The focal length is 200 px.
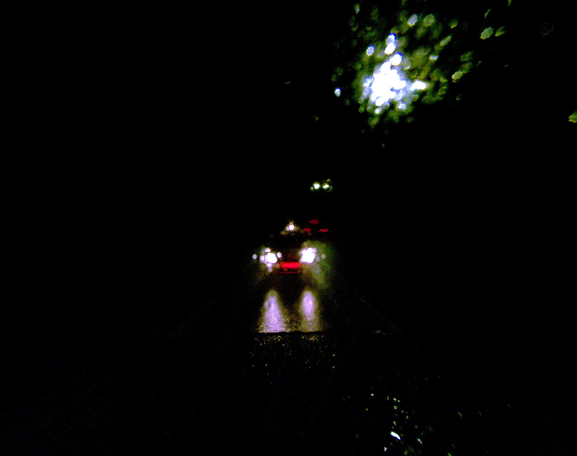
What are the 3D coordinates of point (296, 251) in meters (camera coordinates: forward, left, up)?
(6.77, -0.23, -0.69)

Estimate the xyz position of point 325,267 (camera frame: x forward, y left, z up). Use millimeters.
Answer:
(8587, -1523, -1580)

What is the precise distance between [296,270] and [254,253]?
891 centimetres

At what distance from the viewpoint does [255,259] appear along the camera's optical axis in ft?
37.1

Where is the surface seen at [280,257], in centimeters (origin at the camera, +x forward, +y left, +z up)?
(620, 27, -83)

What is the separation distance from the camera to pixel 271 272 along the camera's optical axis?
614 cm

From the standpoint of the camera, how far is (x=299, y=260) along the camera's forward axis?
6.20 m

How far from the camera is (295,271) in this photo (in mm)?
6081

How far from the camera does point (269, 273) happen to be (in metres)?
6.13

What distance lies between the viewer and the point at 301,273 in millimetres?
6053

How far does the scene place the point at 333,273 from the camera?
7450mm

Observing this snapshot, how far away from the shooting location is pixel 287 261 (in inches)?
243

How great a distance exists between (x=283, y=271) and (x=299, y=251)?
0.91m

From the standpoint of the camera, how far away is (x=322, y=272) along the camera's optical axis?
25.2 feet
